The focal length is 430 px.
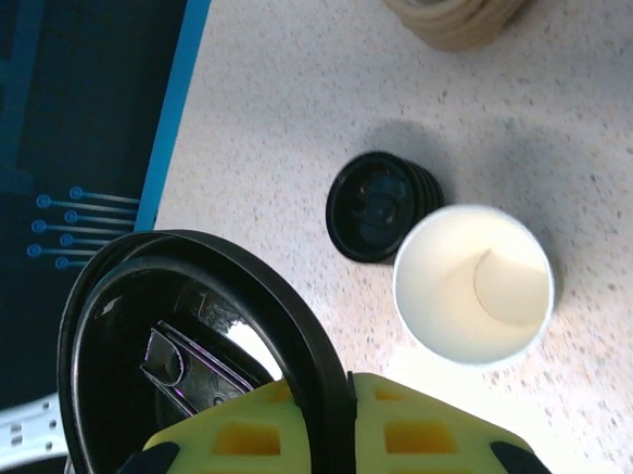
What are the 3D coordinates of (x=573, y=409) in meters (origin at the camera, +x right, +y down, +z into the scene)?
(0.175, 0.117, 0.282)

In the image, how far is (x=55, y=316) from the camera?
2.169ft

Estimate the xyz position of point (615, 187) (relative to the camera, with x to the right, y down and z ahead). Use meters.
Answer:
(0.199, -0.033, 0.276)

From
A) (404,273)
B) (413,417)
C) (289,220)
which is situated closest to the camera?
(413,417)

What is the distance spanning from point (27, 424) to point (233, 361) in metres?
0.360

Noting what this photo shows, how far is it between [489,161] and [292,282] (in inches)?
9.09

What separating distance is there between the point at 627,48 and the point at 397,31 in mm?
187

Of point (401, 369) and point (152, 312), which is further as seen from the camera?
point (401, 369)

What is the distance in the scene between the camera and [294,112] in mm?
470

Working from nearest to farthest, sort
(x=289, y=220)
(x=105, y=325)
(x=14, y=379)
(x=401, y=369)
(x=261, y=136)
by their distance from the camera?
1. (x=105, y=325)
2. (x=401, y=369)
3. (x=289, y=220)
4. (x=261, y=136)
5. (x=14, y=379)

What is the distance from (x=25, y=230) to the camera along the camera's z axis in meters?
0.592

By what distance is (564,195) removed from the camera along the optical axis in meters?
0.295

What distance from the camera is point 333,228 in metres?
0.355

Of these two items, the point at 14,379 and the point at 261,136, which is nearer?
the point at 261,136

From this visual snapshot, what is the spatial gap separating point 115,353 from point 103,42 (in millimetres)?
605

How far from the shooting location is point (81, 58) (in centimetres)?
57.4

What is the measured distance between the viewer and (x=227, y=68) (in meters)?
0.554

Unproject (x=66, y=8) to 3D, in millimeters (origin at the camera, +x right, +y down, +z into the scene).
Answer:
(-318, -292, 544)

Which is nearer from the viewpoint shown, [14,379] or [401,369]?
[401,369]

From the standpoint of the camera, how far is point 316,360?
75 mm

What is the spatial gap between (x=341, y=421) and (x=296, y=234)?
1.266 ft

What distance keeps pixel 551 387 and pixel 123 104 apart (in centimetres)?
64.0

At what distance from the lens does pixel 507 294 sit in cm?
31.4
